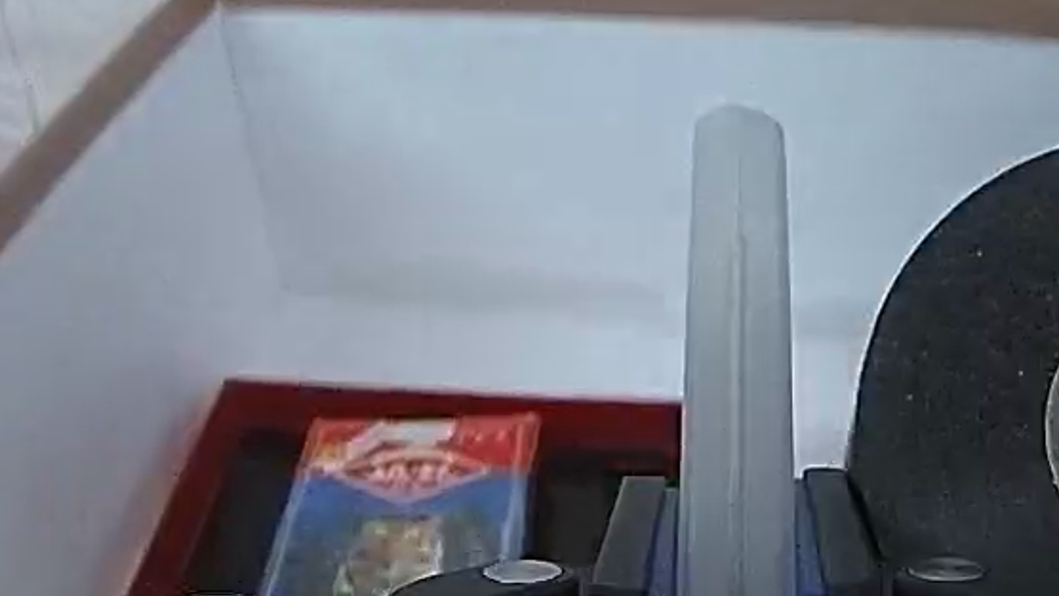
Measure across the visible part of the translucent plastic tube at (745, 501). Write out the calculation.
Real size: about 1.2 cm
Edge pixels: (679, 501), (797, 501)
Size in the image = 797 - 679 = 118 px
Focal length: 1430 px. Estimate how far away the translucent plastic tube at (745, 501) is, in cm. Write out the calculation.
Depth = focal length * real size / size in the image = 1430 * 1.2 / 118 = 14.5 cm
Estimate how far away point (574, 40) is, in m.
0.37
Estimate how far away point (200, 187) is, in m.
0.38
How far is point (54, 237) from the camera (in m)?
0.31
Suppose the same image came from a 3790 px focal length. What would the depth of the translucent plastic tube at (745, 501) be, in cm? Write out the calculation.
Depth = focal length * real size / size in the image = 3790 * 1.2 / 118 = 38.5 cm
